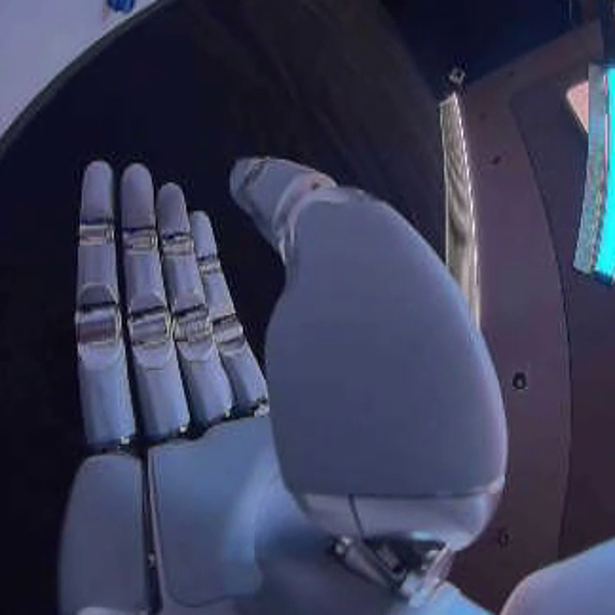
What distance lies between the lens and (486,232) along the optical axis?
1.716 m

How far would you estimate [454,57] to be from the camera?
1795 mm

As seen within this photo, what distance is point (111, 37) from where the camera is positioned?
14.0cm

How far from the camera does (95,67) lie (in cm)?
14.2

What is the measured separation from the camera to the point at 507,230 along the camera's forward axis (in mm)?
1575

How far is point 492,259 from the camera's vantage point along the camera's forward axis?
1.646 metres

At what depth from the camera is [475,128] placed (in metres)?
1.893

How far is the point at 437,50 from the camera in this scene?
178.1cm

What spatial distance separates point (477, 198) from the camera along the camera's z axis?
5.968ft
